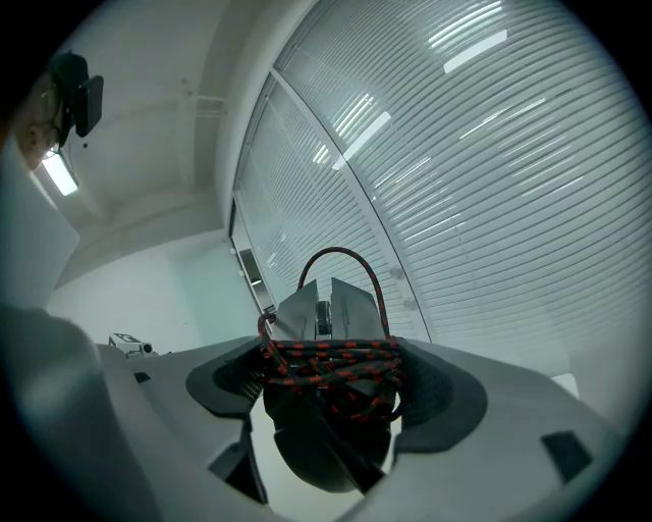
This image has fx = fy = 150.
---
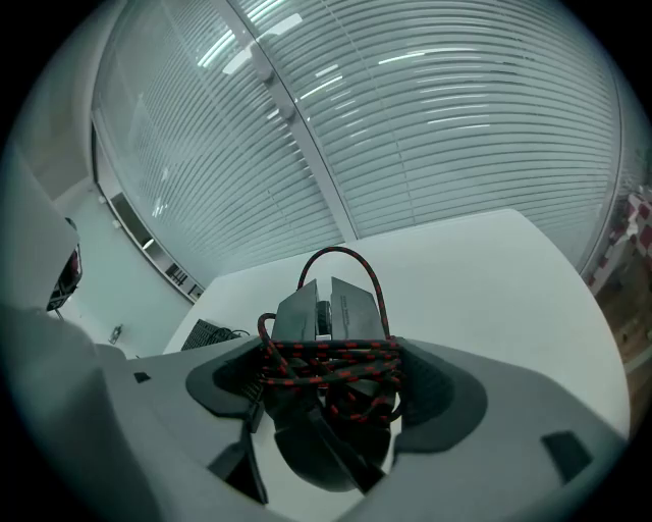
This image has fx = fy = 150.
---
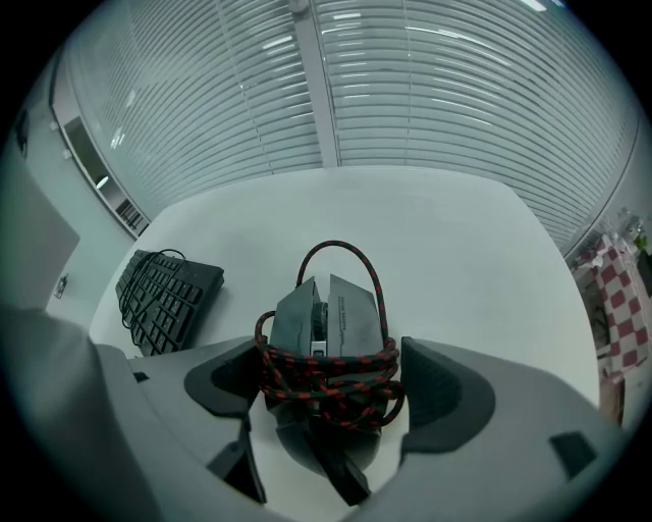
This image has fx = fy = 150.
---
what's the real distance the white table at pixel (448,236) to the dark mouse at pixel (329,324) 19.8 centimeters
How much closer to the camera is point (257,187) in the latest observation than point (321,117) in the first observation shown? 17.5 centimeters
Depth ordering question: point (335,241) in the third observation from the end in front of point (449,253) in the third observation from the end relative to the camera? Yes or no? no
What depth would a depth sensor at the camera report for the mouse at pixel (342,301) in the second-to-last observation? 11.0 centimeters
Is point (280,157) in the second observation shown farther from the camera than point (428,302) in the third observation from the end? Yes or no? no
